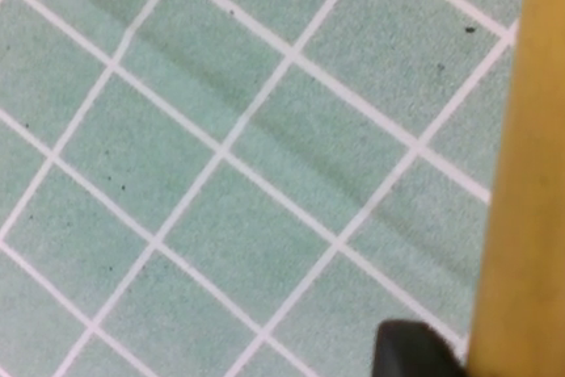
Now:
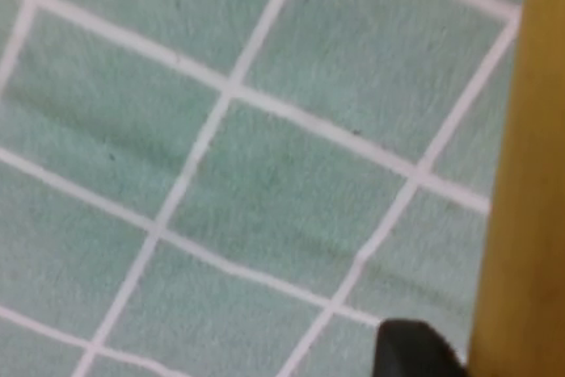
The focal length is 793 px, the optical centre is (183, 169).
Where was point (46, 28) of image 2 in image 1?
[419, 172]
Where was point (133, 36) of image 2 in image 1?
[484, 191]
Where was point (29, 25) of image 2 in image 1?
[407, 168]
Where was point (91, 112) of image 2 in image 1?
[435, 240]
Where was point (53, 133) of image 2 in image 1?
[400, 249]
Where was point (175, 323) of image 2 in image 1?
out of view
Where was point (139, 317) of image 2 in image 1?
out of view
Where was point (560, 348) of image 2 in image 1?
on the gripper
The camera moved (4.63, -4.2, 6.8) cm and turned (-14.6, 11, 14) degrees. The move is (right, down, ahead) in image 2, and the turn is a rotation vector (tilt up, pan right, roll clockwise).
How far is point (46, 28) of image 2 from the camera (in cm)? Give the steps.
In image 1: (419, 172)
Lens distortion: small
Without the rotation = (419, 172) rotated by (14.6, -11, -14) degrees = (236, -69)
Disparity in x = 236 − 46 = 190 px
Pixels from centre = 236 − 183 = 53 px
Depth = (focal length × move right − pixels from centre × move ahead) / disparity = (793 × 4.63 − 53 × 6.8) / 190 = (3671.59 − 360.4) / 190 = 3311.19 / 190 = 17.4 cm
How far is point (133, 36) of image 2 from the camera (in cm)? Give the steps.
In image 1: (484, 191)
Lens distortion: small
Without the rotation = (484, 191) rotated by (14.6, -11, -14) degrees = (300, -64)
Disparity in x = 300 − 133 = 167 px
Pixels from centre = 300 − 183 = 117 px
Depth = (focal length × move right − pixels from centre × move ahead) / disparity = (793 × 4.63 − 117 × 6.8) / 167 = (3671.59 − 795.6) / 167 = 2875.99 / 167 = 17.2 cm
